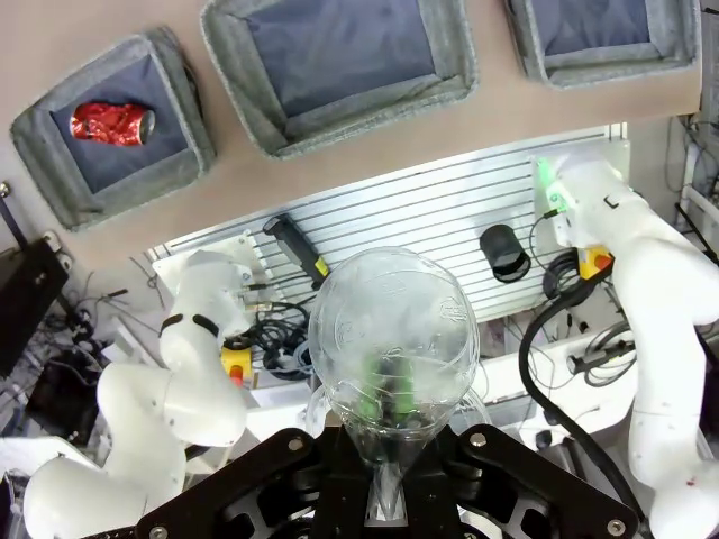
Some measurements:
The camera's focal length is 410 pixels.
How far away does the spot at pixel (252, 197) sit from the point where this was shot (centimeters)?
about 60.1 centimeters

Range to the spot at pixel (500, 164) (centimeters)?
about 74.1 centimeters

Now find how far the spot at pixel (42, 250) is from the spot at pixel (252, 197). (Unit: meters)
about 1.672 meters

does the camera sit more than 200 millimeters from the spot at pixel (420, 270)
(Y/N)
N

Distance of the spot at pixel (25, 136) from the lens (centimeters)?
about 43.7 centimeters

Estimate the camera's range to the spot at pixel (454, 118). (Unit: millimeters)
about 540 millimeters

